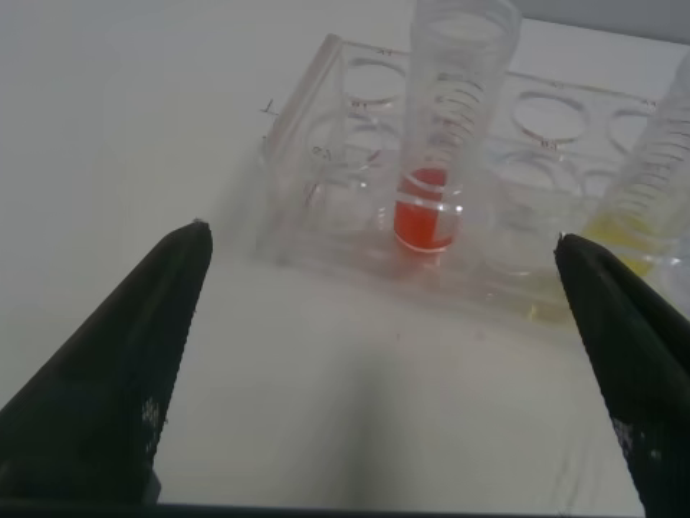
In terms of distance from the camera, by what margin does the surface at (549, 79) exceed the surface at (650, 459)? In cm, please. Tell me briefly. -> by 22.7 cm
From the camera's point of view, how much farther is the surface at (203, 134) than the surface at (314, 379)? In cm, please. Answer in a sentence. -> The surface at (203, 134) is farther by 8.7 cm.
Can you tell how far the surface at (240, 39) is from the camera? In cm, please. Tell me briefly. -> 34.3 cm.
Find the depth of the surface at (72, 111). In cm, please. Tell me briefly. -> 30.1 cm from the camera.
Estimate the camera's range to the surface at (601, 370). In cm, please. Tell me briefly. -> Looks like 9.9 cm.
